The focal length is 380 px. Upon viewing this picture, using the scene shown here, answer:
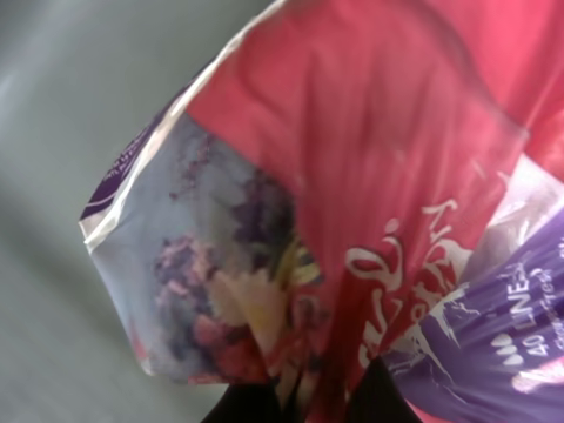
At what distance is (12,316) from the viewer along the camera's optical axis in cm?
16.7

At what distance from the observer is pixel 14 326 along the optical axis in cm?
16.8

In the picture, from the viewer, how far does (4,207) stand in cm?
15.4

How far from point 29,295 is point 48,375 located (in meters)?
0.04

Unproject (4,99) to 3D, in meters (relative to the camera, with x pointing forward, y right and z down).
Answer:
(0.141, -0.099, -0.040)

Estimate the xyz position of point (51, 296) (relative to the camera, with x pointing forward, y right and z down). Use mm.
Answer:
(166, -98, 36)

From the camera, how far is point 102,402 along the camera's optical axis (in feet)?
0.57

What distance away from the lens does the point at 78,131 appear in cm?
14.7

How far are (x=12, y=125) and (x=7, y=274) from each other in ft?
0.20

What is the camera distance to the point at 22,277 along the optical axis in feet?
0.53

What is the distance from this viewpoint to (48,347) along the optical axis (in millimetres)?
170

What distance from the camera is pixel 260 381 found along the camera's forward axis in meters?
0.07

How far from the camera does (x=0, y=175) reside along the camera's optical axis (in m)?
0.15

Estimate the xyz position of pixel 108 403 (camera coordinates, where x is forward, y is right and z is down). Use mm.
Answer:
(174, -77, 86)
